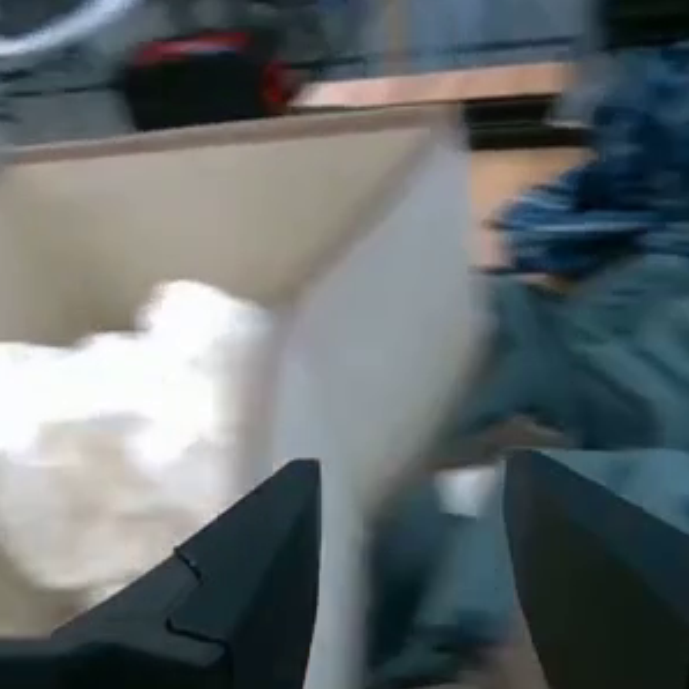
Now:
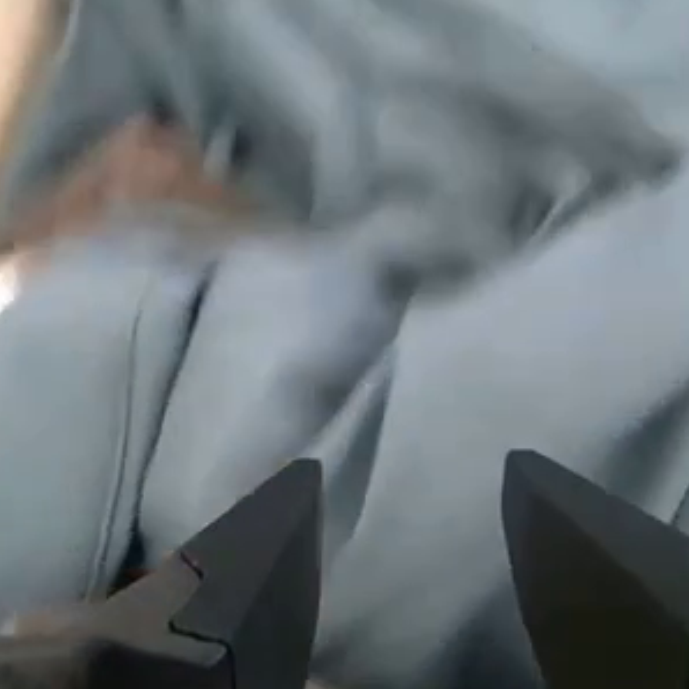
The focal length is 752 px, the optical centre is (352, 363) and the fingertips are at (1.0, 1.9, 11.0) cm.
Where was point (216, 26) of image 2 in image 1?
[586, 367]
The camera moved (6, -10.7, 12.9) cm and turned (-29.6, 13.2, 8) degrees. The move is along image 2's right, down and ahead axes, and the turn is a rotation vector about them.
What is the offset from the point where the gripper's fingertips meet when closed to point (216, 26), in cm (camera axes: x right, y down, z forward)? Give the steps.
Match in image 1: (586, 367)
Lens distortion: small
Without the rotation = (586, 367) rotated by (29.6, -13.2, -8) degrees = (392, -75)
Disparity in x = 392 - 216 = 176 px
Pixels from centre = 392 - 352 = 40 px
Depth = (focal length · move right - pixels from centre · move ahead) / disparity = (752 · 6 - 40 · 12.9) / 176 = (4512 - 516) / 176 = 3996 / 176 = 22.7 cm
Right of the camera ≈ -4.2 cm
Down from the camera ≈ -10.3 cm
From the fingertips = (right, down, depth) - fingertips = (-4.2, -10.3, 22.7) - (1.0, 1.9, 11.0) = (-5.2, -12.2, 11.7) cm
Between the fingers? no
